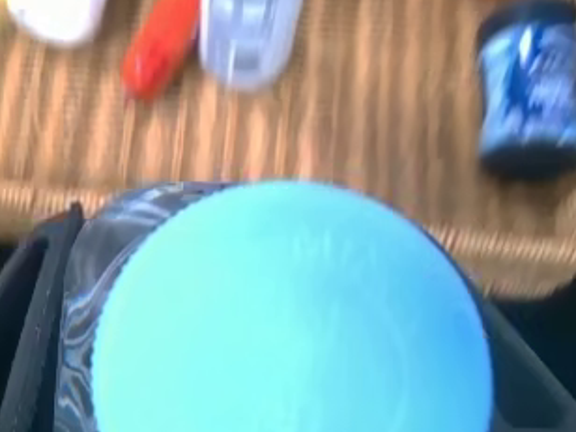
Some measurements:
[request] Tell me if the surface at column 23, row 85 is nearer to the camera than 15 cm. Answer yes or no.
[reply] No
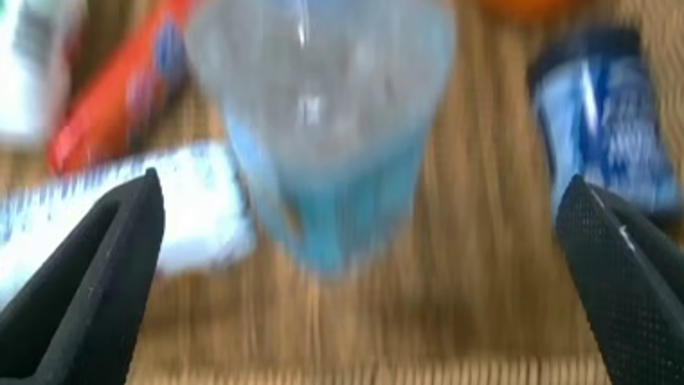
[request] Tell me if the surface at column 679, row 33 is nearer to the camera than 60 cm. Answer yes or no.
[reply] Yes
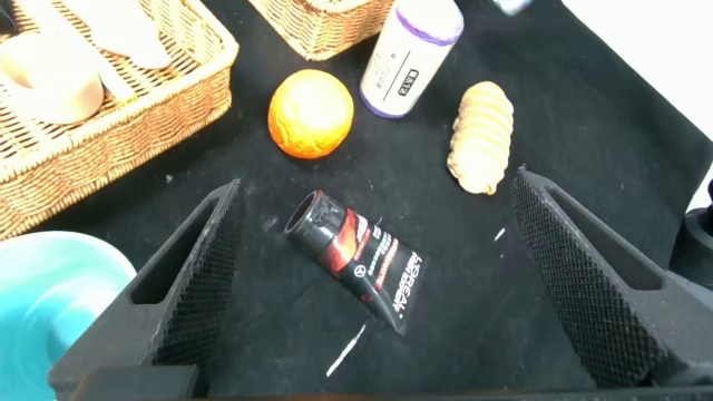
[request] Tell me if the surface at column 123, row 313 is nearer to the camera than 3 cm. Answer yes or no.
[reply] No
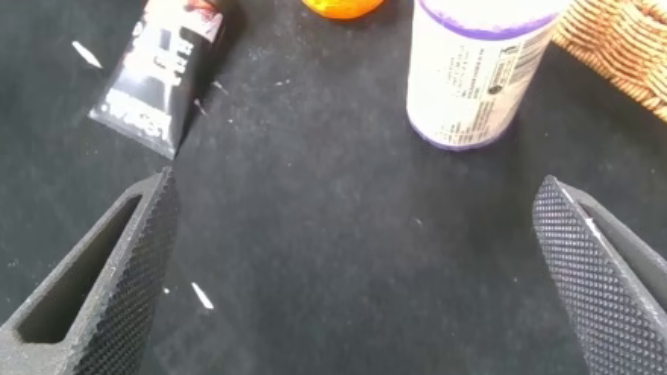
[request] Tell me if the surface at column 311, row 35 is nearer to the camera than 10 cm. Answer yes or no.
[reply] No
